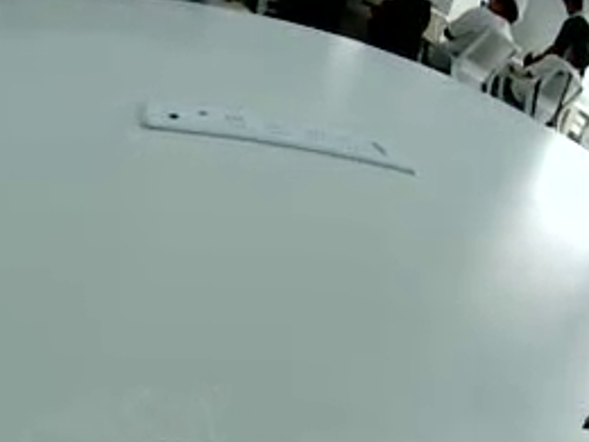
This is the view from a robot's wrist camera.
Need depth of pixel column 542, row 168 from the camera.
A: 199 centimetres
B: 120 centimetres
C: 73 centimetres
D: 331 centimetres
C: 73 centimetres
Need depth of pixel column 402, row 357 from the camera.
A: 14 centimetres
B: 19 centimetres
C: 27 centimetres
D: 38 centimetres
C: 27 centimetres
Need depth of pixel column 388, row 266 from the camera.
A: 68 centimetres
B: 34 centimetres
B: 34 centimetres
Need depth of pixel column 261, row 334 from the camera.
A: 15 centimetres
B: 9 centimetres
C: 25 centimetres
C: 25 centimetres
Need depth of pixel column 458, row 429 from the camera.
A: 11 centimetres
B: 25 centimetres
B: 25 centimetres
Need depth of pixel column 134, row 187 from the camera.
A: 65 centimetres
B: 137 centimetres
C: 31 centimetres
C: 31 centimetres
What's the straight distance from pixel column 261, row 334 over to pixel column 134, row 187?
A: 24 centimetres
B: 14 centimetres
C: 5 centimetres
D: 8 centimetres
B: 14 centimetres
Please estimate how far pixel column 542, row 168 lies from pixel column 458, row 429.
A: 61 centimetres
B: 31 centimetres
A: 61 centimetres
